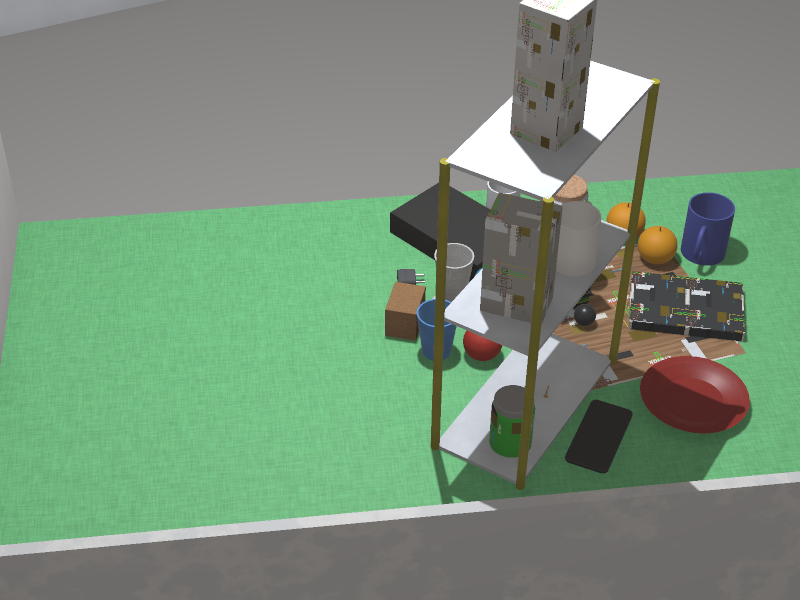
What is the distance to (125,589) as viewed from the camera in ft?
6.64

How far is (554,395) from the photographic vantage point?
233.3cm

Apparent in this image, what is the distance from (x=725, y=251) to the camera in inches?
102.56

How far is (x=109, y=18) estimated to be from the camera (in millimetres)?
4770

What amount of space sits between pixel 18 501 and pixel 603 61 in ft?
9.68

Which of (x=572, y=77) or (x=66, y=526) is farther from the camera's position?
(x=66, y=526)

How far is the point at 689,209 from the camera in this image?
8.404ft

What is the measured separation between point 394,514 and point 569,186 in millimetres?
855

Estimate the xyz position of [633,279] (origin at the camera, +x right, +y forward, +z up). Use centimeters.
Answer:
(42.9, 254.1, 3.8)

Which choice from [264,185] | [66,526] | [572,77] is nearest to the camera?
[572,77]

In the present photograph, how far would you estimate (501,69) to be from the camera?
14.901ft

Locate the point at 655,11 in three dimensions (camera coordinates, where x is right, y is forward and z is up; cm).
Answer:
(89.4, 483.2, 100.9)

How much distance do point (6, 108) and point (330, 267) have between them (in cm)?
214.9

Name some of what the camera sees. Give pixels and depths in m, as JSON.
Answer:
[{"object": "ball", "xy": [584, 315], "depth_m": 2.447}, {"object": "box", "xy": [404, 310], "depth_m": 2.407}]

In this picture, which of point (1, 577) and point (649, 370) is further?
point (649, 370)

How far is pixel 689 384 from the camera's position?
2359 mm

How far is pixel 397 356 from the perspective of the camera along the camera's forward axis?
7.915 feet

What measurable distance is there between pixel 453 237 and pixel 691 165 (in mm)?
1772
